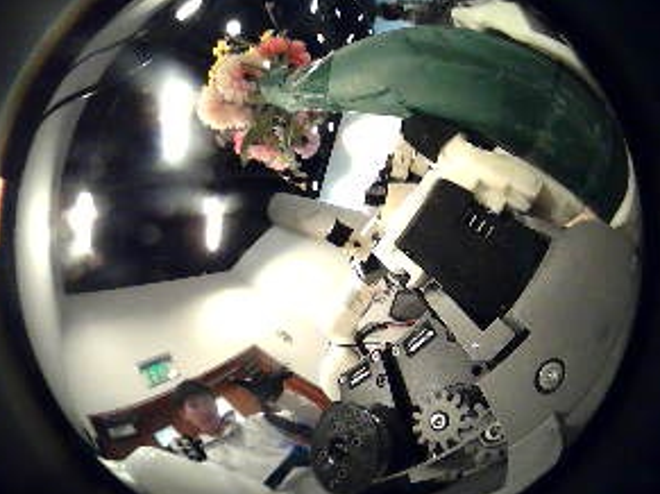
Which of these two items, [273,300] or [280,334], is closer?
[280,334]

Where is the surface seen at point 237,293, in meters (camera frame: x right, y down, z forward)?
(-1.296, 0.656, 2.175)

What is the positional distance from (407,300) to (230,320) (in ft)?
7.100

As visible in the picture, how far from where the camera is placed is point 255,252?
2.912 metres

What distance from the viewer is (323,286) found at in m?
2.377

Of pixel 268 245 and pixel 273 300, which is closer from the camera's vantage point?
pixel 273 300

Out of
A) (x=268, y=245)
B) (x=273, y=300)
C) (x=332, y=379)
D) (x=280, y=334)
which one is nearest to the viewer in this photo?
(x=332, y=379)

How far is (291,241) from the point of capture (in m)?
3.101

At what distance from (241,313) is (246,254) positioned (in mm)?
1288

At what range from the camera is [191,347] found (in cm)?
118.7

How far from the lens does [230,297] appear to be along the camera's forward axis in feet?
6.746

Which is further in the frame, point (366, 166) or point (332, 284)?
point (366, 166)

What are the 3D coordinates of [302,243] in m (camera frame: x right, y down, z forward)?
(-0.488, -0.060, 3.050)

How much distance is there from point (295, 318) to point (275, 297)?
451 mm

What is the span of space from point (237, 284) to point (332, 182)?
3513mm

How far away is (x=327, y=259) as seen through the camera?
2757mm

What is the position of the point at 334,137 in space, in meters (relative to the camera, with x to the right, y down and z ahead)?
(0.142, -3.279, 4.556)

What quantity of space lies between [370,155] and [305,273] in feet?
11.392

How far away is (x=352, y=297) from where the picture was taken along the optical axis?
1.194 ft

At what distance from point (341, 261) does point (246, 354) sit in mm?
1845

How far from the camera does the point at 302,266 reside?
2.661 m

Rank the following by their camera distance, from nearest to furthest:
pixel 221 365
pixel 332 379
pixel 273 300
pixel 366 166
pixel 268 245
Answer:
pixel 332 379, pixel 221 365, pixel 273 300, pixel 268 245, pixel 366 166

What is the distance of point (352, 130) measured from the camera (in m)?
4.222
